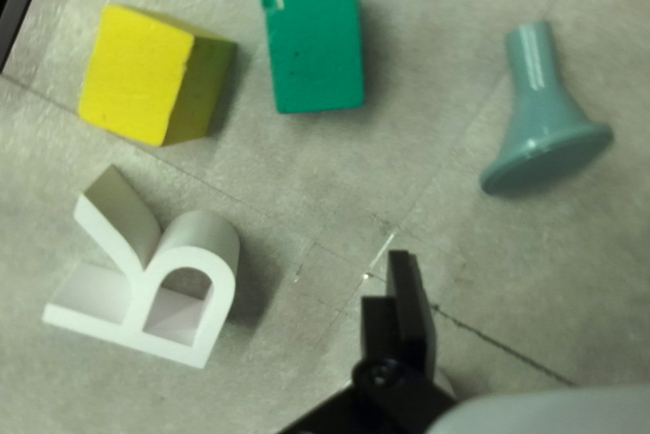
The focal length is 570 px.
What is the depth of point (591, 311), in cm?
29.1
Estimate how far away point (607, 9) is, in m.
0.233
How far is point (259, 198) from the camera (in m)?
0.247
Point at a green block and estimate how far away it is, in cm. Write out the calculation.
Location: (315, 51)
Endpoints: (268, 53), (362, 45)
Size in pixels = sqrt((362 - 268)**2 + (53 - 45)**2) = 94 px
Actual size ~ 3.2 cm
Depth = focal length * actual size / size in pixels = 570 * 3.2 / 94 = 19.4 cm
